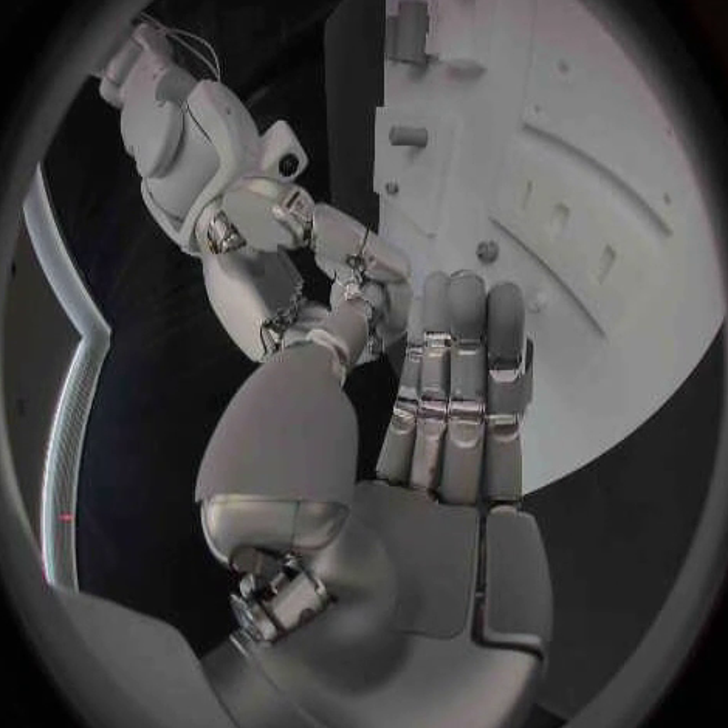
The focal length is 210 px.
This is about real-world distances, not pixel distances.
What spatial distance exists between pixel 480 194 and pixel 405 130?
0.261 feet

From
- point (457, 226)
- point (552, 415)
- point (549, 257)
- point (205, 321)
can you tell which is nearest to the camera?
point (549, 257)

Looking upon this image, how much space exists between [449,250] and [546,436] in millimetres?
165

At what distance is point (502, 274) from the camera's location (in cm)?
14.0

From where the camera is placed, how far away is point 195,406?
0.708 m

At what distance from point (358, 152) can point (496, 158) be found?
0.311 m

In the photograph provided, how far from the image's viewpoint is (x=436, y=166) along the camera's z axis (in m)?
0.153

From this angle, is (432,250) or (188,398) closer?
(432,250)

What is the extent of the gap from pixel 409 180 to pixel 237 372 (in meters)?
0.870

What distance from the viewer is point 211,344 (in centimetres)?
89.2

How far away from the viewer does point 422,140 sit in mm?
144

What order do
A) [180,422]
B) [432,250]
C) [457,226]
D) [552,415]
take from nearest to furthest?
[552,415] < [457,226] < [432,250] < [180,422]

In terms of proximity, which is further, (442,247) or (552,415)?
(442,247)

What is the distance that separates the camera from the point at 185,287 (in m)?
1.175

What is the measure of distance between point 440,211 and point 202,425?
0.913 metres

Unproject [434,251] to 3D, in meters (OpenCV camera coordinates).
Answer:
(0.077, -0.099, 0.213)

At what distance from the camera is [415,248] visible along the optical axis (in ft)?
0.804

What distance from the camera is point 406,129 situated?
138 millimetres

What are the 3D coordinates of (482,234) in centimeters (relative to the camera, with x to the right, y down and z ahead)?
(9.8, -8.6, 14.6)

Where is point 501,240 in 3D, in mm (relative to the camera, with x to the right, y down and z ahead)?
(105, -76, 131)

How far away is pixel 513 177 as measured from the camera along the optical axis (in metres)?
0.100

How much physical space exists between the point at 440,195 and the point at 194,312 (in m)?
1.403

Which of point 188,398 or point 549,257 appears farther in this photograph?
point 188,398
